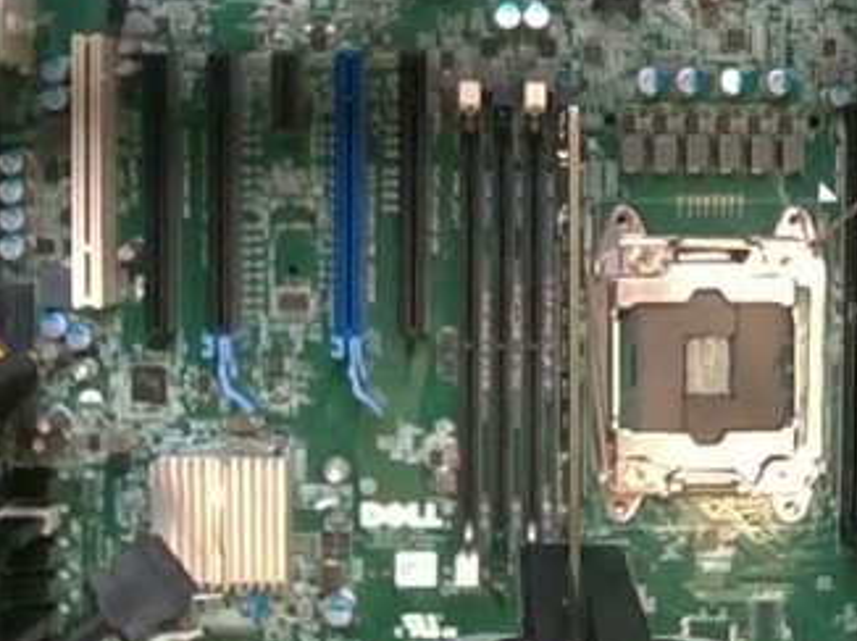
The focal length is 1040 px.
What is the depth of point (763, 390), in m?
0.341
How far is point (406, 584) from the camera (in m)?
0.343
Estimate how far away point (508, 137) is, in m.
0.337
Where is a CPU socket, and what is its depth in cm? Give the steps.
Position in the image: (705, 332)
Edges: (707, 240), (707, 495)
Apparent size = 495 - 240 = 255 px
True size ≈ 8.4 cm
Distance from the camera = focal length × true size / apparent size = 1040 × 8.4 / 255 = 34.3 cm
